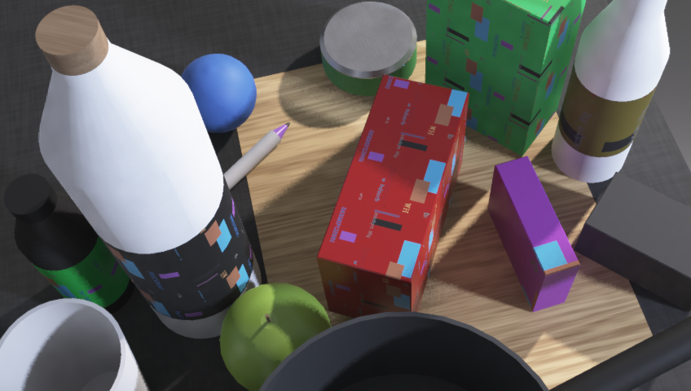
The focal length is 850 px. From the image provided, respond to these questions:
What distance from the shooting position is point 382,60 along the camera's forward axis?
0.722 meters

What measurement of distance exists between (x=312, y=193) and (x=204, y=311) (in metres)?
0.150

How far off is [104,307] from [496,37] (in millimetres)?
358

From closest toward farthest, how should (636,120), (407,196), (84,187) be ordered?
(84,187)
(407,196)
(636,120)

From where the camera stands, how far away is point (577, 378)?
0.501 metres

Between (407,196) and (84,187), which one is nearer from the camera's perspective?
(84,187)

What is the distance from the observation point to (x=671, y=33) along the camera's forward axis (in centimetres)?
156.4

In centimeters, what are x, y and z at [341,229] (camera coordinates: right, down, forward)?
(-0.2, 2.3, 57.4)

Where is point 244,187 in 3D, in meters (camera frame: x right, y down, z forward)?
(-0.085, -0.007, 0.712)

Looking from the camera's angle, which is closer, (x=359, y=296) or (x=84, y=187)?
(x=84, y=187)

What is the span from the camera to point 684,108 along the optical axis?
1.484 m

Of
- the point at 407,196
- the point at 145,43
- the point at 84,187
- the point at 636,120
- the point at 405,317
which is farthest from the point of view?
the point at 145,43

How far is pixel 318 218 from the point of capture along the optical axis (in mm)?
693

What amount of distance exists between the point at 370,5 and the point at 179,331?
1.078 ft

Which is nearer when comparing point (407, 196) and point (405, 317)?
point (405, 317)

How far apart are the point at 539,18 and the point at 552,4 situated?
15 mm

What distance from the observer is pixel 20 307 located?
673 millimetres

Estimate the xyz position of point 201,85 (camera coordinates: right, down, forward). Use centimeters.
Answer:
(-11.7, -8.9, 68.7)

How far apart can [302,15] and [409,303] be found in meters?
0.335

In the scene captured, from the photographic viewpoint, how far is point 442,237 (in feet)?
2.222

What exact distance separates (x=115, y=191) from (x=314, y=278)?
0.250 m

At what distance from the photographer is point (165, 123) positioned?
1.462 feet

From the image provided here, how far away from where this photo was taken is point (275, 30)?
792 mm
